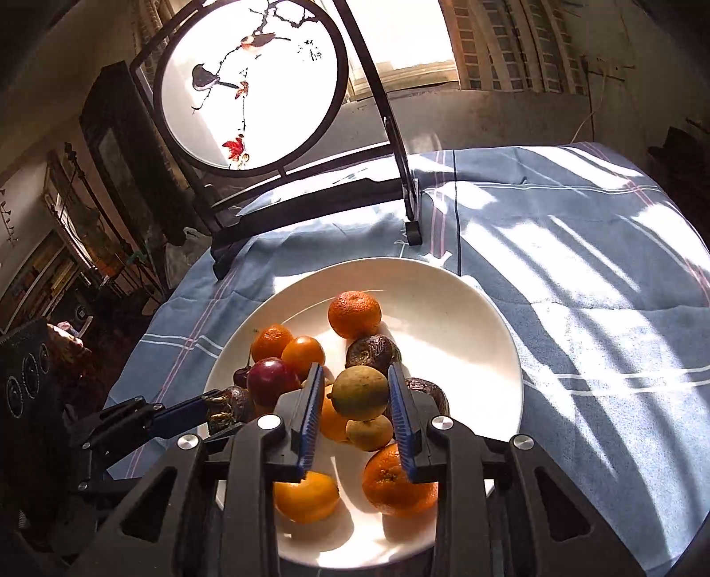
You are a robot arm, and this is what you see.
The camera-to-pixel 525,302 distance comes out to 21.1 centimeters.
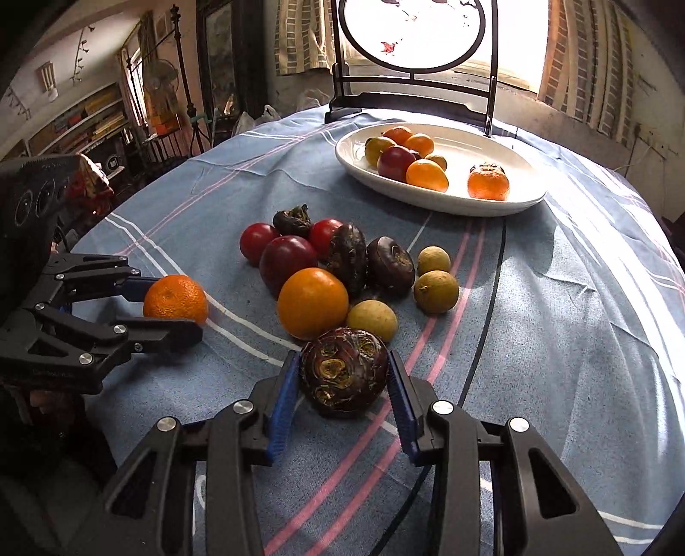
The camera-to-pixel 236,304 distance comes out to 17.2 centimeters.
